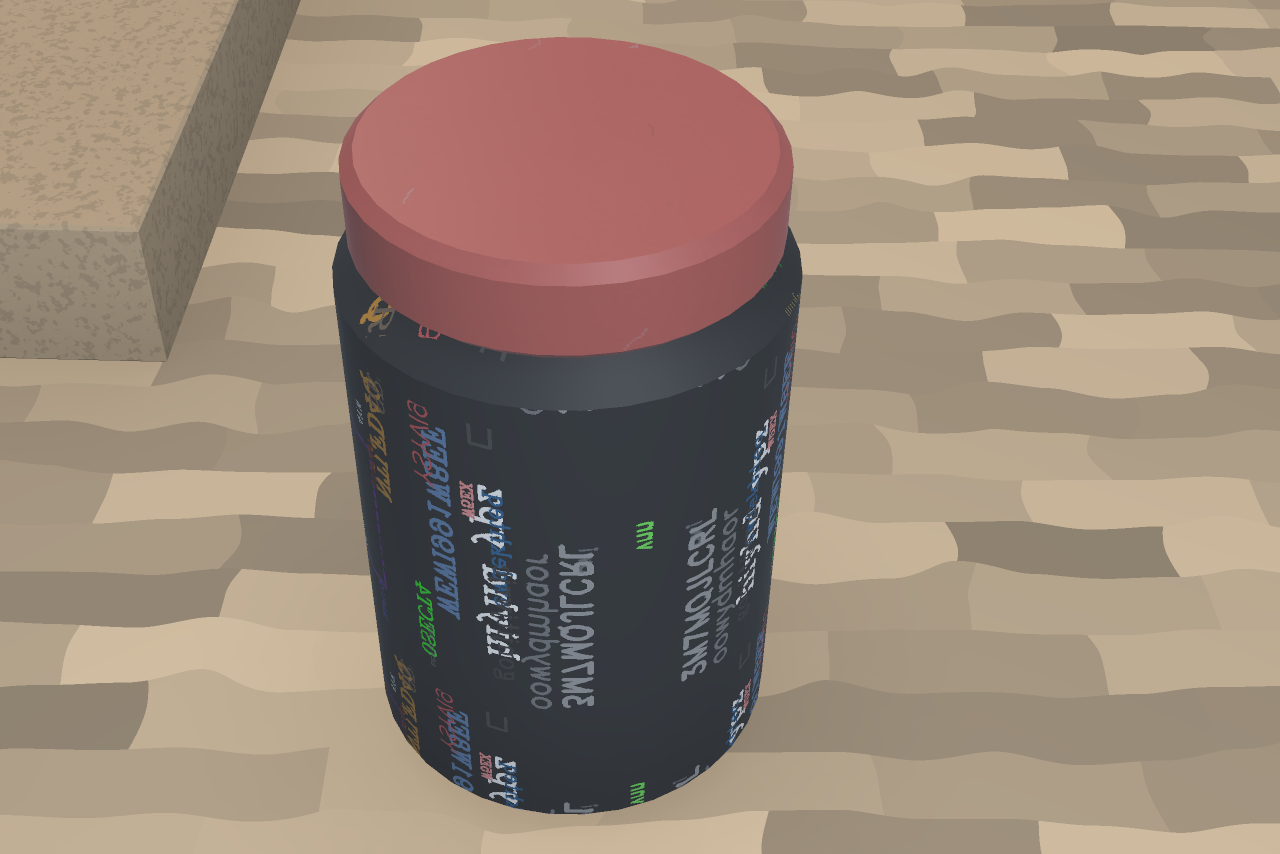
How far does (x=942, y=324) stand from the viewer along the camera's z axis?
0.38m

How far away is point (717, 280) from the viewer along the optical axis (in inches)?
8.34

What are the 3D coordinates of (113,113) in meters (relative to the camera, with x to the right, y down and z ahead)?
(-0.121, -0.072, 0.377)

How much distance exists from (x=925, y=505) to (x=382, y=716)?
0.12 m

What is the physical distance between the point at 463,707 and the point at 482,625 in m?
0.02

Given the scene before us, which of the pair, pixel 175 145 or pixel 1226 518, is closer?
pixel 1226 518

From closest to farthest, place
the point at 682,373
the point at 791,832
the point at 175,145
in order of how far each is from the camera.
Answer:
1. the point at 682,373
2. the point at 791,832
3. the point at 175,145

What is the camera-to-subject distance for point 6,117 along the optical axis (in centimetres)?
37.5

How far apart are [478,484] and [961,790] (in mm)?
112

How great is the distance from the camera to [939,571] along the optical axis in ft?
1.06

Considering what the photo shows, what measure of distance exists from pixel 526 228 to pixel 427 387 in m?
0.03

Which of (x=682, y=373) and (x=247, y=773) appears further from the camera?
(x=247, y=773)

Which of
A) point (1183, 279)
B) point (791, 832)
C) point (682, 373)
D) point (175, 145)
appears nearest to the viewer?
point (682, 373)

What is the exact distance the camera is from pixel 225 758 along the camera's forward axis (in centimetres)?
28.6

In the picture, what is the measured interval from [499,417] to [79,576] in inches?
5.51

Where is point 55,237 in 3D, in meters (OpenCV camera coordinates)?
(-0.123, -0.040, 0.344)

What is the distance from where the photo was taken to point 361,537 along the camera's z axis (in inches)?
12.87

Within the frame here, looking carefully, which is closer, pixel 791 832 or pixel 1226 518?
pixel 791 832

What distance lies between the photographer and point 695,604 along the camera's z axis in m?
0.25

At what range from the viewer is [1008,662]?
30.5cm

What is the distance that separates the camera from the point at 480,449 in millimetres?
220

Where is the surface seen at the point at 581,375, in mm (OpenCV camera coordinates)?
(-8, -7, 213)

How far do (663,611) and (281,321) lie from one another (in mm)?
169
